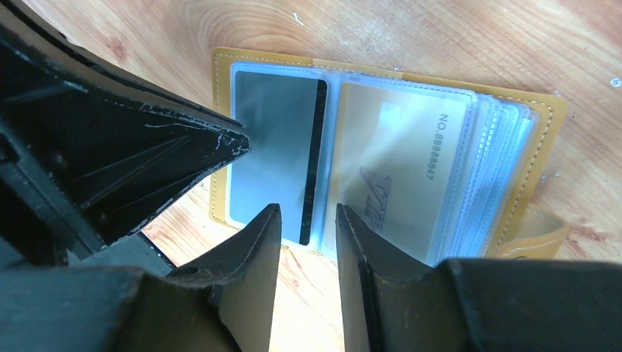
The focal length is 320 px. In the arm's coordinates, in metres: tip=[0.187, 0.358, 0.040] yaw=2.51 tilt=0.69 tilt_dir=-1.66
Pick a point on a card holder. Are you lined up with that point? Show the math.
Card holder: at (342, 75)
Spot straight below the gripper: (305, 203)
Gap right in the picture ≈ 0.018 m
Gap up in the picture ≈ 0.062 m
Picture right, in the arm's axes = (cos(yaw), sin(yaw)) = (cos(2.51), sin(2.51)) = (-0.807, 0.590)
Picture up, in the arm's axes = (-sin(yaw), cos(yaw)) = (-0.590, -0.807)
Move = gap right × picture right + gap up × picture up = 0.018 × (-0.807, 0.590) + 0.062 × (-0.590, -0.807) = (-0.051, -0.039) m
Goal = tip + move = (0.187, 0.358) + (-0.051, -0.039) = (0.136, 0.319) m
Length of the move = √((-0.051)² + (-0.039)²) = 0.064 m
Lined up (within 0.02 m)? 0.064 ≥ 0.02, so no
